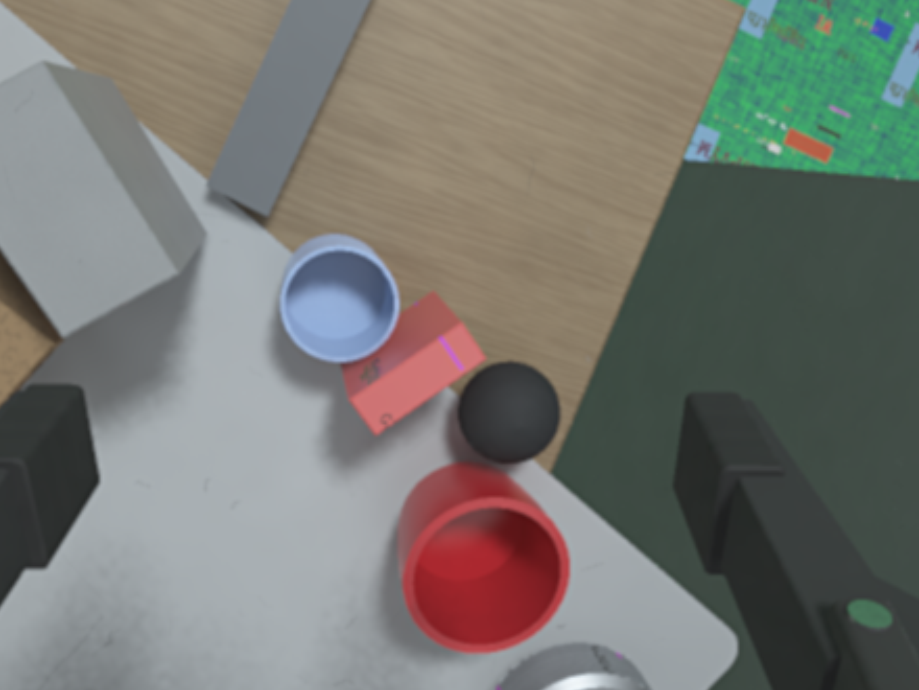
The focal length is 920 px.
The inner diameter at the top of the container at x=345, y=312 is 4.0cm.
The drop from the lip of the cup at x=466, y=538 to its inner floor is 4.9cm.
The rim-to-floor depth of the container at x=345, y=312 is 3.2cm.
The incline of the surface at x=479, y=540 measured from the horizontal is 0°.
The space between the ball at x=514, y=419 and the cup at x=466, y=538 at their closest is 0.6cm.
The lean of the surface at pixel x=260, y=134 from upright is 90°.
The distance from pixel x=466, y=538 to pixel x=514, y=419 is 7.9cm.
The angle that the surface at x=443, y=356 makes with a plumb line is 90°.
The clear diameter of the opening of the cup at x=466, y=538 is 6.0cm.
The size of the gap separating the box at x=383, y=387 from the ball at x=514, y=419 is 1.8cm.
